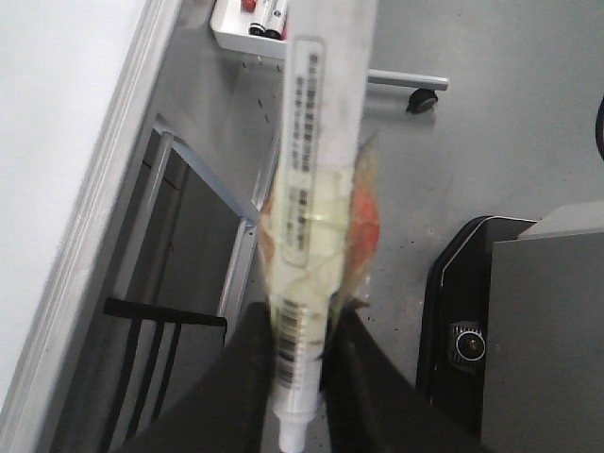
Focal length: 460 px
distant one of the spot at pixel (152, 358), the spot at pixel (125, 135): The spot at pixel (152, 358).
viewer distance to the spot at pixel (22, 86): 218 millimeters.
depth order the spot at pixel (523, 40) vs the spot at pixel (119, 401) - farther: The spot at pixel (523, 40).
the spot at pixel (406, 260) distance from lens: 1026 millimeters.
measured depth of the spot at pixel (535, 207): 1027 millimeters.
